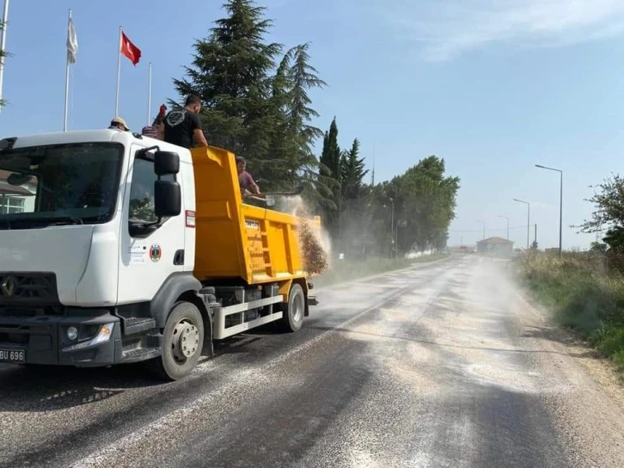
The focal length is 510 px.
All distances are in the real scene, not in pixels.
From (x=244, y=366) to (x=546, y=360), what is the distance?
15.6 feet

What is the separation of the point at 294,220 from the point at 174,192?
4219 millimetres

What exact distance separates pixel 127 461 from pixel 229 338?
15.3 ft

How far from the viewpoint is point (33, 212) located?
4902mm

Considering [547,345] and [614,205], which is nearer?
[547,345]

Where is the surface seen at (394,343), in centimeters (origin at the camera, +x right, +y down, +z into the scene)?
(137, 182, 841)

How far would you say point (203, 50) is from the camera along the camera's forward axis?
20.6 meters

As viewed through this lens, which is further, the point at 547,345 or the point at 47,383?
the point at 547,345

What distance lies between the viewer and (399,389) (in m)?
5.77

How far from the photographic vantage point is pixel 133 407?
15.6ft

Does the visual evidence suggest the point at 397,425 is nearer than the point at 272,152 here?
Yes

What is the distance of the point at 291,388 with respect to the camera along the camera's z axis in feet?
18.4

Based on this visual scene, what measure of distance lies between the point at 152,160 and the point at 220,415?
2.67 meters

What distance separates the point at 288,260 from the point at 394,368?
2.91 meters

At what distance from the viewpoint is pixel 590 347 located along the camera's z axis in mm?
9438

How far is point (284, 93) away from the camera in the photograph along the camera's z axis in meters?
21.7

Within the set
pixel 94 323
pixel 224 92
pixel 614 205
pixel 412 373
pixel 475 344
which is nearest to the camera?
pixel 94 323

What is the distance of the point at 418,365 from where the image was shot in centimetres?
697

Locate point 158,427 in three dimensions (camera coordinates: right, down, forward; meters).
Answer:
(-1.30, 1.64, 4.29)

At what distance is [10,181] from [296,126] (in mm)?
21413

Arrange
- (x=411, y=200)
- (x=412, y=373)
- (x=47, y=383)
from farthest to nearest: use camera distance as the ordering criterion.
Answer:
(x=411, y=200) > (x=412, y=373) > (x=47, y=383)

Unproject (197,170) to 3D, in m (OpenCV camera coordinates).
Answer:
(-1.45, -0.80, 6.39)

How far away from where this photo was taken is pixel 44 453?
12.1 ft
